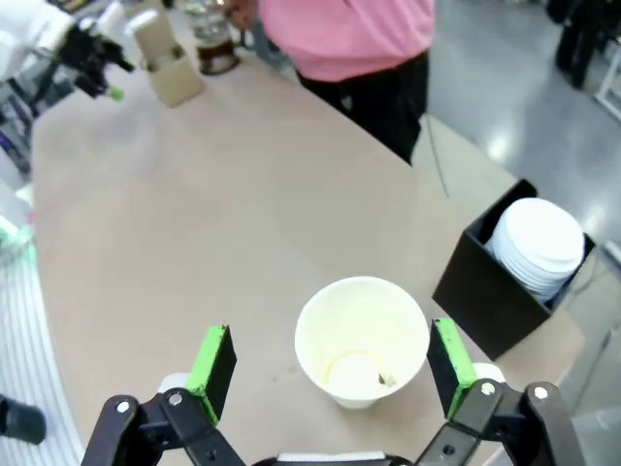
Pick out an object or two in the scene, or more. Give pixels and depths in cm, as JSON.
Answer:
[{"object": "jug", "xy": [209, 44], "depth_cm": 66.8}]

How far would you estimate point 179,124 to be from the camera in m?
0.635

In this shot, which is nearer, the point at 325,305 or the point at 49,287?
the point at 325,305

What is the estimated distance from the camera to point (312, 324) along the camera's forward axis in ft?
0.851

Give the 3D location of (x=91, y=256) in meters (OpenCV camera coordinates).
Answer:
(-0.347, 0.025, 0.486)

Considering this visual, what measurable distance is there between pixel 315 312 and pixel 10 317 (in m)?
0.781

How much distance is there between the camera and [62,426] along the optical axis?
1.505 ft

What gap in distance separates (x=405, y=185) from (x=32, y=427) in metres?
0.763

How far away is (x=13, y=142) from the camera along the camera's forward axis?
5.306 ft

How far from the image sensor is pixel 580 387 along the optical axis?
973mm

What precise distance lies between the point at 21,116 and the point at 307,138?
2379 mm

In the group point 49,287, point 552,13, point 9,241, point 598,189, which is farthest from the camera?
point 552,13

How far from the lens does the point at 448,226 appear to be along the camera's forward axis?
1.519ft

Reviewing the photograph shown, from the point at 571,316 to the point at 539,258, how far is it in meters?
1.261

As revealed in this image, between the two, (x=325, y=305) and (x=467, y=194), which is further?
(x=467, y=194)

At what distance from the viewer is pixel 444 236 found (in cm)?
45.5

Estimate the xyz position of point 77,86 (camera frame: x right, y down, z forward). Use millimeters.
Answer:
(-411, -271, 483)

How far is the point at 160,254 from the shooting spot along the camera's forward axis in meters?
0.477
